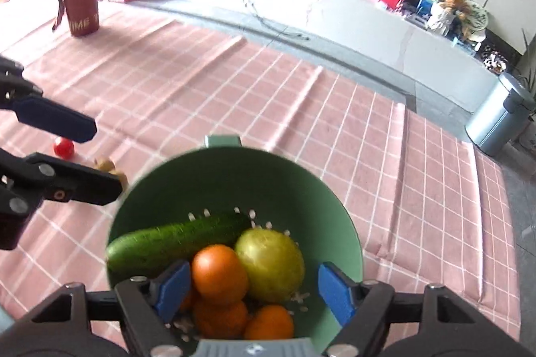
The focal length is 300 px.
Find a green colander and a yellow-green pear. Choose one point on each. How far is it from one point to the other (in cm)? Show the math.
Green colander: pixel (332, 214), depth ≈ 26.4 cm
Yellow-green pear: pixel (272, 266), depth ≈ 23.6 cm
Difference in the image plane ≈ 6.8 cm
Depth difference = 26.4 - 23.6 = 2.8 cm
Total distance = √(difference in the image plane² + depth difference²) = √(6.8² + 2.8²) = 7.4 cm
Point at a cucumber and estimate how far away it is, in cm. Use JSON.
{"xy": [176, 242], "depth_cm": 22.0}
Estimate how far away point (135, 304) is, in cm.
7.7
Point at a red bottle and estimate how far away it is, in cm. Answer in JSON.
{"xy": [81, 6], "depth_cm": 45.5}
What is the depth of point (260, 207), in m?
0.31
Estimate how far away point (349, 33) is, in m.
1.45
